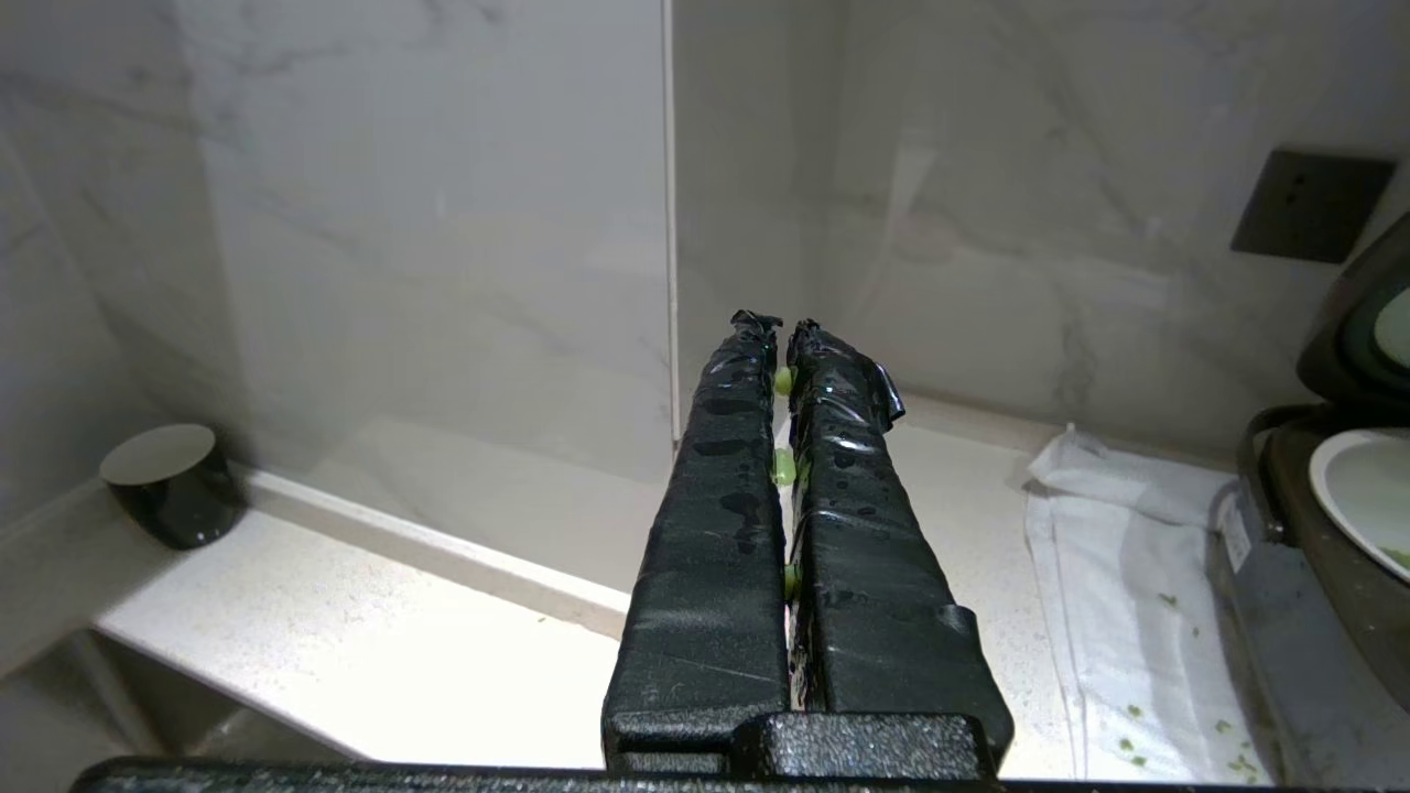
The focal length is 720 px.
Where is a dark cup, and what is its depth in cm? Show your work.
Position in the image: (163, 471)
Edges: (147, 432), (197, 547)
Span in the image = sqrt((197 - 147)^2 + (547 - 432)^2) = 125 px
Real span ≈ 11.6 cm
Depth = focal length * real span / span in the image = 720 * 11.6 / 125 = 66.8 cm
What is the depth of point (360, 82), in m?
0.431
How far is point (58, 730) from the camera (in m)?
0.610
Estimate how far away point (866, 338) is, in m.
0.853
